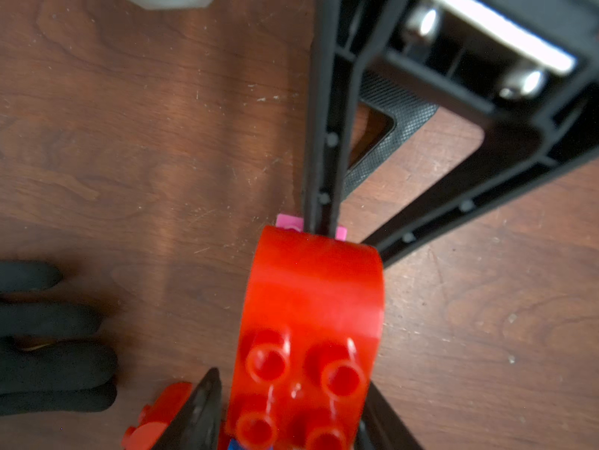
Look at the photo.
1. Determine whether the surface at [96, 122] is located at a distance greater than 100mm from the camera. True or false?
true
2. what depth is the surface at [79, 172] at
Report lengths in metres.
0.152
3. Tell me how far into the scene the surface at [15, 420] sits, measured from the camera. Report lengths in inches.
6.6
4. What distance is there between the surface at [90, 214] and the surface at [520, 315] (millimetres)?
276
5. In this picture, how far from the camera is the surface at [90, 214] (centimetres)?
15.5
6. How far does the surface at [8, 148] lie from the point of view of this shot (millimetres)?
151
